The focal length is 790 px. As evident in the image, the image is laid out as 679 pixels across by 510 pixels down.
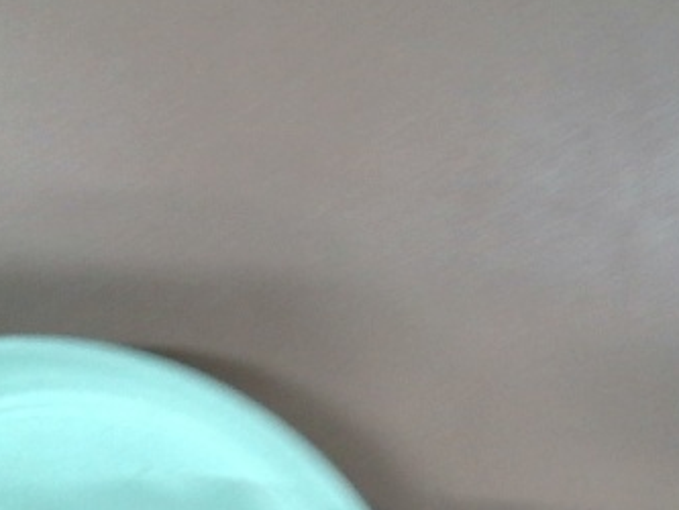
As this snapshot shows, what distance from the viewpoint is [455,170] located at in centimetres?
21.1

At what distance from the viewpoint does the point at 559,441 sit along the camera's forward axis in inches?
8.27

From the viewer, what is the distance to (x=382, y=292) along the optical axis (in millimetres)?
211

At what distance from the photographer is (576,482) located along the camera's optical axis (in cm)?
21.0

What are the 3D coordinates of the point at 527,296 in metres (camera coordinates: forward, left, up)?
(0.210, -0.050, -0.011)

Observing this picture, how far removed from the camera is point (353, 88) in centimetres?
21.1

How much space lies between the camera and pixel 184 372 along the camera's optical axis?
18.5 cm

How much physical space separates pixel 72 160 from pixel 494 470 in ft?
0.462

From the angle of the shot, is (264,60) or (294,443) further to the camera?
(264,60)

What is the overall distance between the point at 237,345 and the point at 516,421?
0.256ft

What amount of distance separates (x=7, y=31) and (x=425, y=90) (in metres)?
0.113

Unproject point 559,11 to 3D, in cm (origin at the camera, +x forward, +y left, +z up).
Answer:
(21.0, -5.8, 6.4)

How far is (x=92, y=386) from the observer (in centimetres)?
19.4

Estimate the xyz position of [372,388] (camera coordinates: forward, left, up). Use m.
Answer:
(0.211, -0.009, -0.036)

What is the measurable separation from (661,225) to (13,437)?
18.0 centimetres

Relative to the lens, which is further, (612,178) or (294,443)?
(612,178)

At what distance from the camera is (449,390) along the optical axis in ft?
0.692

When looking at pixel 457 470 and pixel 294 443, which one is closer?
pixel 294 443

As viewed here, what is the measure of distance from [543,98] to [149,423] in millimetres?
133

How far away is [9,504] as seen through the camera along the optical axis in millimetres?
206
